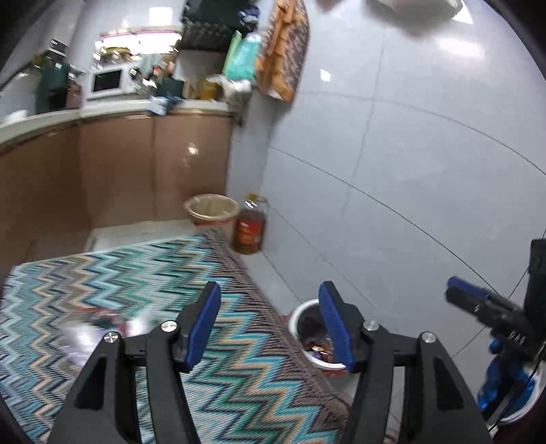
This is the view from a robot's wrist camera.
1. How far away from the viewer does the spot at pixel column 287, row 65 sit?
~0.728 metres
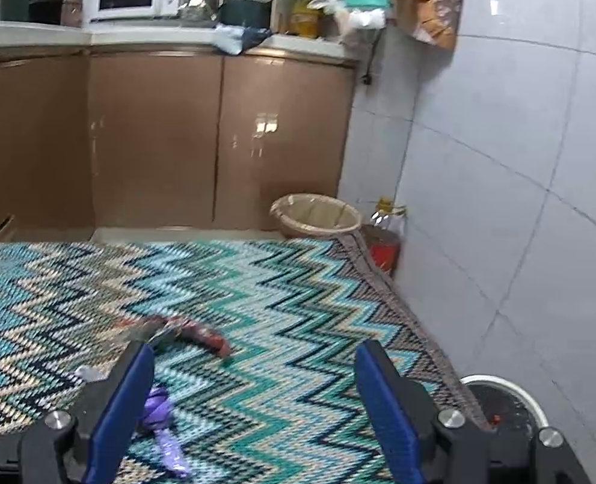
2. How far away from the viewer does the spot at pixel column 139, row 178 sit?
~1.196 metres
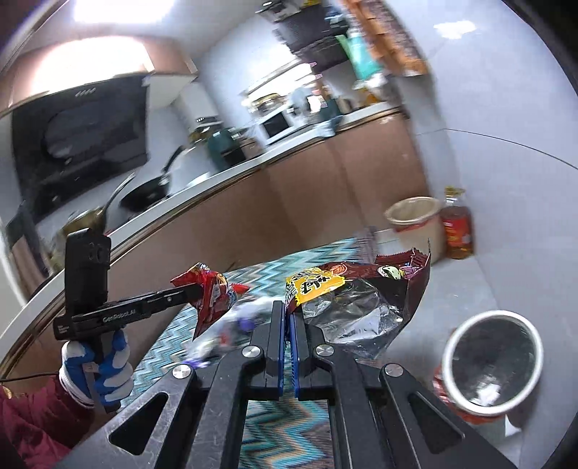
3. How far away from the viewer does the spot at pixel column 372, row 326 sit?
~0.121 metres
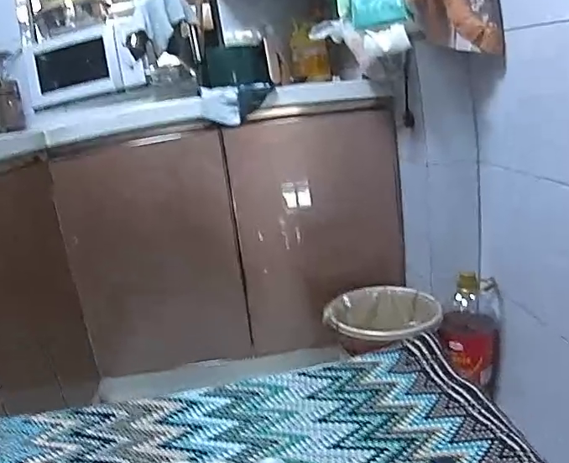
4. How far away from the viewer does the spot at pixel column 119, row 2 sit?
~1.763 metres
